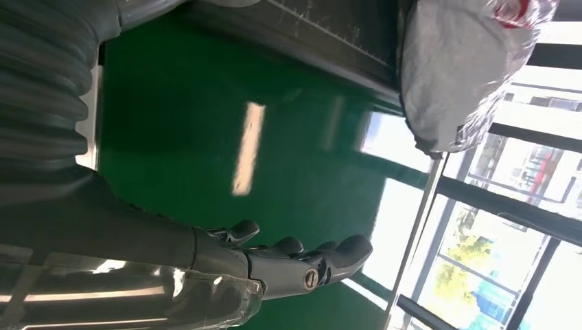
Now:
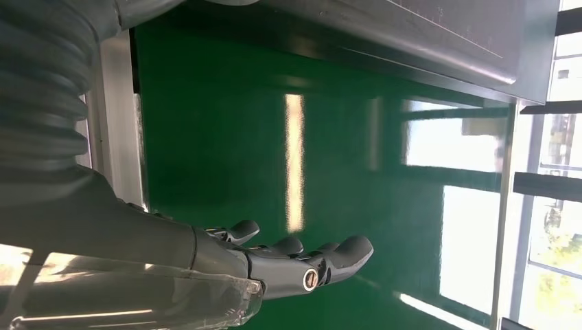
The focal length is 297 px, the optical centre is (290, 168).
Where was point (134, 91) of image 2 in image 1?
[98, 63]
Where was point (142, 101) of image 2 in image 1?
[104, 73]
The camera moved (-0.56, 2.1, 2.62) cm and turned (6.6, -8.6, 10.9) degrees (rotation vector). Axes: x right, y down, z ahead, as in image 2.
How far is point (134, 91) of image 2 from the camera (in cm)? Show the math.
Match in image 1: (98, 63)
Lens distortion: small
Corrected for the turn = (98, 63) rotated by (-6.6, 8.6, -10.9) degrees = (149, 137)
Disparity in y = 137 - 91 = 46 px
Pixels from centre = 137 - 168 = -31 px
Depth = (focal length × move down - pixels from centre × move ahead) / disparity = (297 × 2.1 - (-31) × 2.62) / 46 = (623.7 - (-81.22)) / 46 = 704.92 / 46 = 15.3 cm
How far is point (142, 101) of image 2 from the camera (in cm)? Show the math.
Match in image 1: (104, 73)
Lens distortion: small
Corrected for the turn = (104, 73) rotated by (-6.6, 8.6, -10.9) degrees = (154, 144)
Disparity in y = 144 - 101 = 43 px
Pixels from centre = 144 - 168 = -24 px
Depth = (focal length × move down - pixels from centre × move ahead) / disparity = (297 × 2.1 - (-24) × 2.62) / 43 = (623.7 - (-62.88)) / 43 = 686.58 / 43 = 16.0 cm
